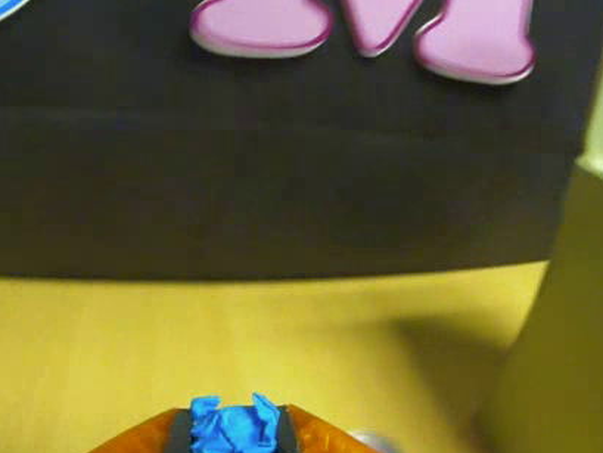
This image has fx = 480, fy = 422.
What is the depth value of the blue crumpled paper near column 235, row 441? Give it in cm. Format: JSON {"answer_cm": 11.8}
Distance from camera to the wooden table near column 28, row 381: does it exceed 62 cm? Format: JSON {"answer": false}
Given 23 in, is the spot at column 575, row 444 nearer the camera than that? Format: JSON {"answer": true}
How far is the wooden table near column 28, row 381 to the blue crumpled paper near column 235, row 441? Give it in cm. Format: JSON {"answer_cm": 36.2}
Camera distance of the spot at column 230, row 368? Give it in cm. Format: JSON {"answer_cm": 44.7}
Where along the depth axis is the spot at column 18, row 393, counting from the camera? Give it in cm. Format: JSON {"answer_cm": 35.7}
